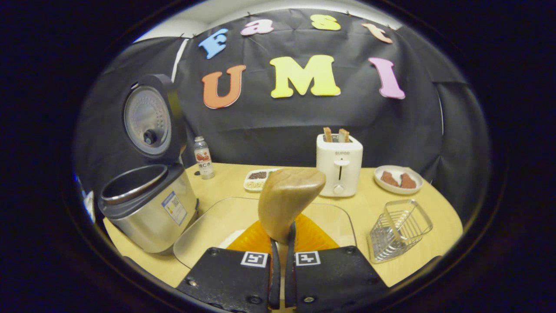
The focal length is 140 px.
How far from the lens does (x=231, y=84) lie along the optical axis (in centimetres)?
67.0

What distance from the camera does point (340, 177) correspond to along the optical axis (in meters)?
0.336

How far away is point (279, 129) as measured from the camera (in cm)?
69.8

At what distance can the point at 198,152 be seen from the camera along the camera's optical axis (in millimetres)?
488

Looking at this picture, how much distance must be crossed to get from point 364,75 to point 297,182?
79.3 centimetres

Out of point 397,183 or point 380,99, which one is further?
point 380,99

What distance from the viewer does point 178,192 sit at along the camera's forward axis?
0.213 meters

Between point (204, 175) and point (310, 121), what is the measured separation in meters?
0.575

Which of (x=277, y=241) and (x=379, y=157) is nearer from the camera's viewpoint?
(x=277, y=241)

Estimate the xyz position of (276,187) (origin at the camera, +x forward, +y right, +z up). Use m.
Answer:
(0.084, -0.002, -0.019)

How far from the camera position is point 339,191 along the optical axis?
35.2cm

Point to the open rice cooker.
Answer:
[145, 204]

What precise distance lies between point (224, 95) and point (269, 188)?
0.829 meters

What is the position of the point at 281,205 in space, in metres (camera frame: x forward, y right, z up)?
(0.086, 0.001, -0.034)

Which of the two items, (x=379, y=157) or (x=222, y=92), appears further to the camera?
(x=222, y=92)

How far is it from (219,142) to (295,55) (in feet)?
2.447

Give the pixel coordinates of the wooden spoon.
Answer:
[286,202]

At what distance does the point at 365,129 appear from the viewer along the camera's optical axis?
23.23 inches

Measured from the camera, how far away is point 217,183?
49.6 cm
